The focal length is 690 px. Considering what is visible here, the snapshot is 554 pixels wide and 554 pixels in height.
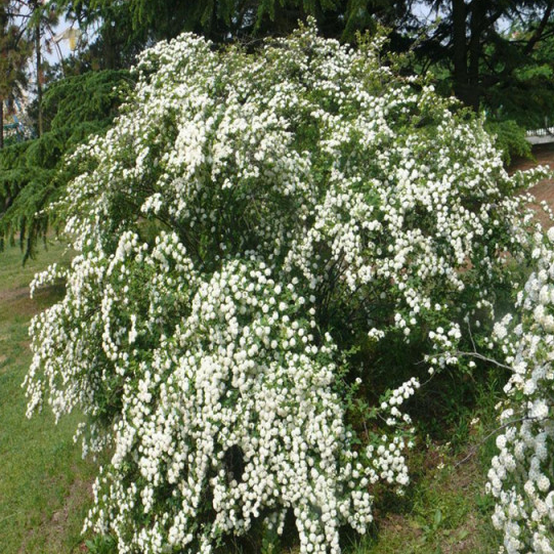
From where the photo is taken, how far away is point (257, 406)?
3.77 m

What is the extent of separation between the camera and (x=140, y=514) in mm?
4252

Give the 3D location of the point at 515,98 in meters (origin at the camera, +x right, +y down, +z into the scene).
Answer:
(3.95, -2.95, 11.52)

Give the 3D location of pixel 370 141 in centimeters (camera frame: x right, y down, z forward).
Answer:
(62, -90, 462)

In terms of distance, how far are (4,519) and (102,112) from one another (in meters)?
6.97

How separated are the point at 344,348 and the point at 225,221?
1224 mm

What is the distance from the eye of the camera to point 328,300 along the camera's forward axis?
16.0 ft

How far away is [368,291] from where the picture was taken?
475cm

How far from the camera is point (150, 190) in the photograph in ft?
16.3

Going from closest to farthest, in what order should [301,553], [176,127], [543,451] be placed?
[543,451] < [301,553] < [176,127]

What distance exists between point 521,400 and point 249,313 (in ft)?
5.58

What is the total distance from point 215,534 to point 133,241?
1.82 metres

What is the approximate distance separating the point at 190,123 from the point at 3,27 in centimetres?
1812

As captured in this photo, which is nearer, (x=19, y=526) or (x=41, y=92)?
(x=19, y=526)

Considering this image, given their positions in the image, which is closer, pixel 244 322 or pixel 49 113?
pixel 244 322

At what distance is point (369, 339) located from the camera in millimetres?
4984

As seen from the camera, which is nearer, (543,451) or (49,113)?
(543,451)

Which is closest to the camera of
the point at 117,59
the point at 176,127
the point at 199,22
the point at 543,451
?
the point at 543,451

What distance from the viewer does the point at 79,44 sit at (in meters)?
16.4

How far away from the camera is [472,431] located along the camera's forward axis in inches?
181

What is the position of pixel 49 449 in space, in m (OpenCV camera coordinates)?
(-2.18, 1.65, 6.60)

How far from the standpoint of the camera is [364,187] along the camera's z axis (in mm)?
4492

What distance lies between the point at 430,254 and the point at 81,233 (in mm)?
2568
